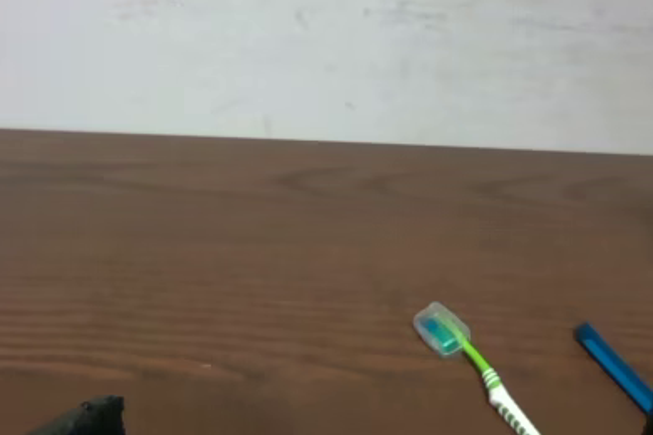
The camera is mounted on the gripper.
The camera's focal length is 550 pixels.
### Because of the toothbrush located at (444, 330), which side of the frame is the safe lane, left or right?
Left

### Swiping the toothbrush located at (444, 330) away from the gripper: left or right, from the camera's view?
Right

